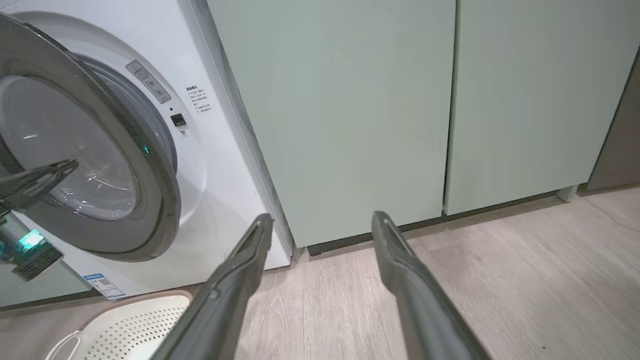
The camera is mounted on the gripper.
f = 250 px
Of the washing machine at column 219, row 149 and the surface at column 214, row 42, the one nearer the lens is the surface at column 214, row 42.
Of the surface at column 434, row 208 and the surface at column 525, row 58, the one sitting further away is the surface at column 434, row 208.
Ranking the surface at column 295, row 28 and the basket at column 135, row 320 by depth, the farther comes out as the basket at column 135, row 320.
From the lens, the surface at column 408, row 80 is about 0.467 m away.
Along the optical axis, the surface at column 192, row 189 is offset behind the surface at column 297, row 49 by 0.138 m.
